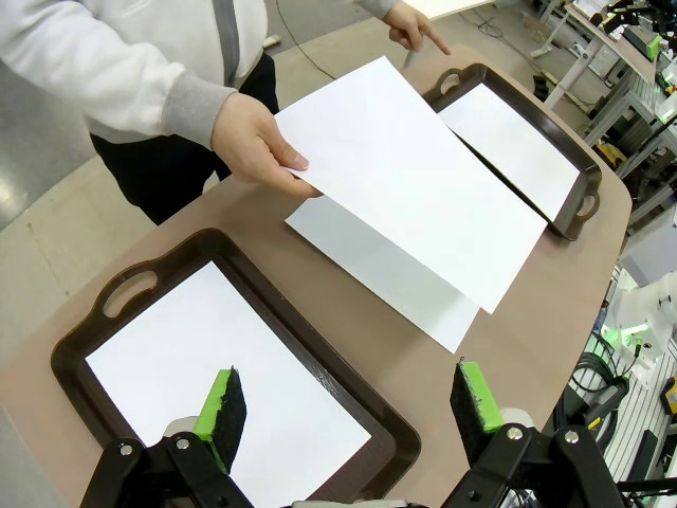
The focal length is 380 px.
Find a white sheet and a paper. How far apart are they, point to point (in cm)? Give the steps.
White sheet: at (400, 280), depth ≈ 52.6 cm
Paper: at (156, 367), depth ≈ 40.9 cm
Gap across the image ≈ 31.9 cm
Depth gap = 52.6 - 40.9 = 11.7 cm
Distance = √(gap across the image² + depth gap²) = √(31.9² + 11.7²) = 34.0 cm
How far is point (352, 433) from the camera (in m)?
0.426
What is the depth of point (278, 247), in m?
0.511
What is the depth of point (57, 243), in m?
1.315
